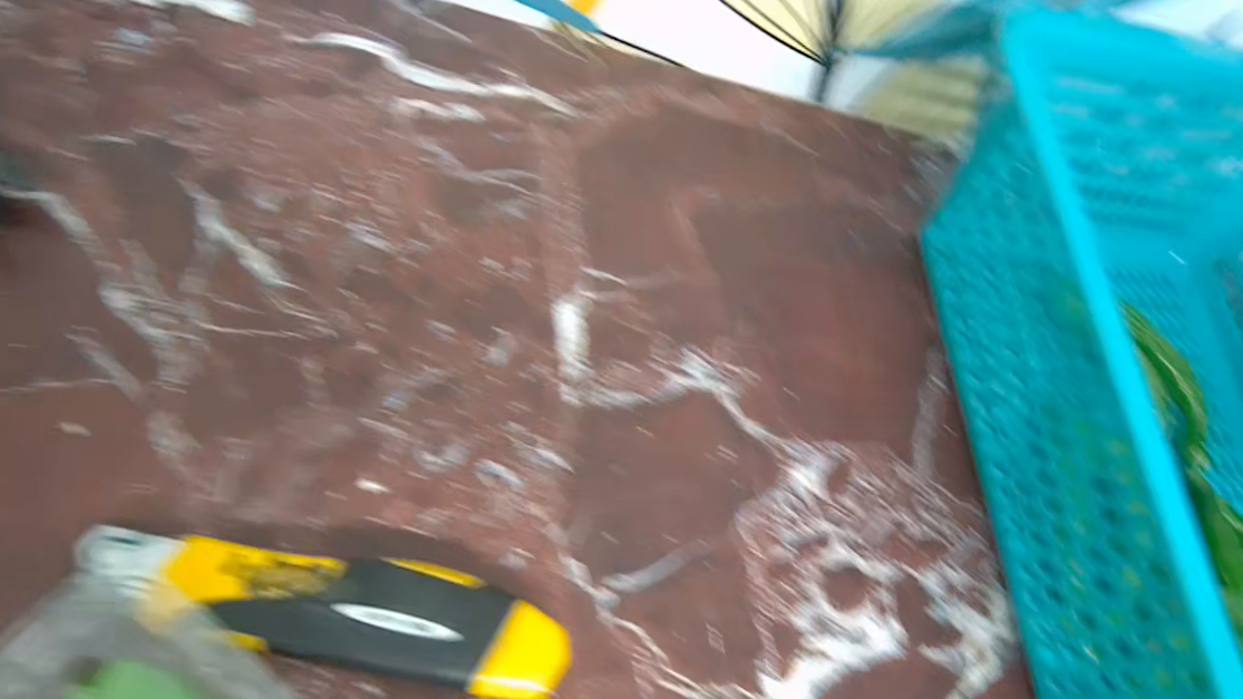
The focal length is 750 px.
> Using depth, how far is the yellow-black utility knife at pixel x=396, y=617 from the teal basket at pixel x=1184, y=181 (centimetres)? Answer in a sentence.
My estimate is 46.5 cm.
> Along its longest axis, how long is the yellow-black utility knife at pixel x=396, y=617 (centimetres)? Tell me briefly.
Estimated 16.4 cm.
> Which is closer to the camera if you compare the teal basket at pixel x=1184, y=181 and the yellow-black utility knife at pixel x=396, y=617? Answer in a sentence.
The yellow-black utility knife is closer to the camera.
